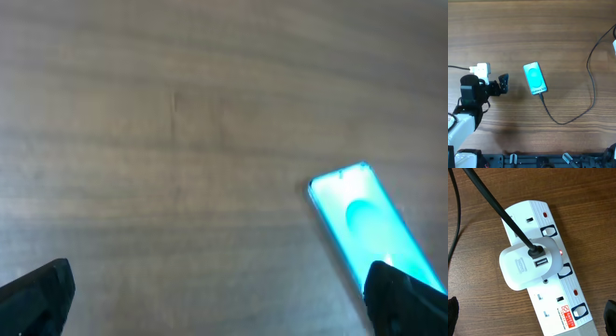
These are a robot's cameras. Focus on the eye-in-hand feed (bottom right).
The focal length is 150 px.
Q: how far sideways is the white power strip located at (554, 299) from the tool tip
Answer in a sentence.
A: My estimate is 2.8 cm to the right.
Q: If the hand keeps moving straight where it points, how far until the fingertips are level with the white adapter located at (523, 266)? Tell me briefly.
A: 6.9 cm forward.
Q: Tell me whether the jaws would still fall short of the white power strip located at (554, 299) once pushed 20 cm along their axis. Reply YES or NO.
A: NO
